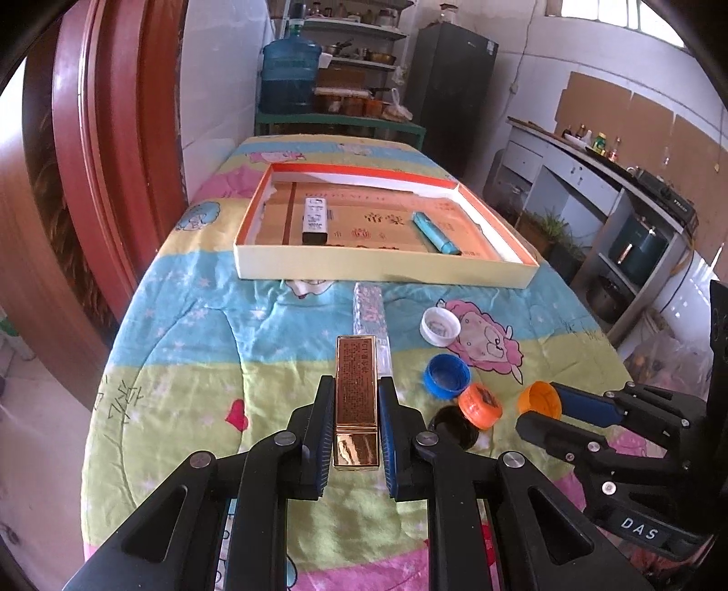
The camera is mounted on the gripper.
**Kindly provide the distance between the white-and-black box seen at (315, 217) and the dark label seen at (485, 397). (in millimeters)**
229 millimeters.

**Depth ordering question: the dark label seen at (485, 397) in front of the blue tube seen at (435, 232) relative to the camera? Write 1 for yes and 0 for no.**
1

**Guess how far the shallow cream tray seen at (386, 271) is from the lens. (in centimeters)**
23.4 centimeters.

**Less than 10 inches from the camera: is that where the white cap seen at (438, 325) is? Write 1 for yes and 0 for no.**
1

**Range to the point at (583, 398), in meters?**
0.123 meters.

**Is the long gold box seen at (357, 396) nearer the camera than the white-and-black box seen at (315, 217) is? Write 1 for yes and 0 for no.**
1

